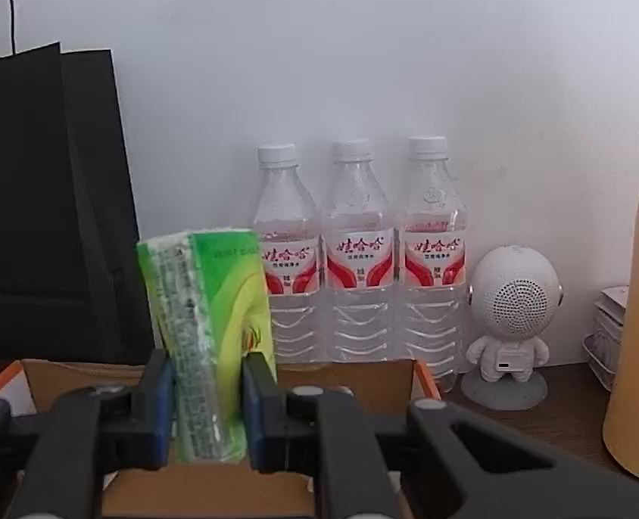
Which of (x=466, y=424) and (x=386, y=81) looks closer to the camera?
(x=466, y=424)

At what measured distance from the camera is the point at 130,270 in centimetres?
49.8

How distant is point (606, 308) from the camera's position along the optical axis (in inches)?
19.51

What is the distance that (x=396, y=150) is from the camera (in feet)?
1.597

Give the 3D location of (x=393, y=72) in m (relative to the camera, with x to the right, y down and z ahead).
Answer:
(0.069, -0.162, 0.475)

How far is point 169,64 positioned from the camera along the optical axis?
478 millimetres

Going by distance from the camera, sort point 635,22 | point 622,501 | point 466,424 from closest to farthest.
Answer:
point 622,501 → point 466,424 → point 635,22

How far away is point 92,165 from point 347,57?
23.8 cm

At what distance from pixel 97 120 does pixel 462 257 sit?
32.7 centimetres

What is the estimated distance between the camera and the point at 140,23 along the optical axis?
0.468m

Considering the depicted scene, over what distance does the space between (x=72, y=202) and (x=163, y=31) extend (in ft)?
0.621

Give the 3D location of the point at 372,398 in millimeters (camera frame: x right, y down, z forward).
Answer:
(43, 106, 425)

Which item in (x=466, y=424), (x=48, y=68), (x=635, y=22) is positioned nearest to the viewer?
(x=466, y=424)

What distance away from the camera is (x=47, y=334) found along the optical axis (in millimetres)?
429

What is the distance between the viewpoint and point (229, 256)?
0.148m

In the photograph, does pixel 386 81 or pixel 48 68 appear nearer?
pixel 48 68

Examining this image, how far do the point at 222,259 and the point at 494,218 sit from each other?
0.409m

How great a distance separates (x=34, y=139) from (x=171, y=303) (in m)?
0.326

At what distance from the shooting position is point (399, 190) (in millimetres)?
475

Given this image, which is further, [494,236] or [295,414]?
[494,236]

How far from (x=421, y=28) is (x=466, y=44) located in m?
0.043

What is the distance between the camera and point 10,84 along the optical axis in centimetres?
38.0

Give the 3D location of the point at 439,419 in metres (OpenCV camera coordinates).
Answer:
(0.021, 0.026, 0.090)
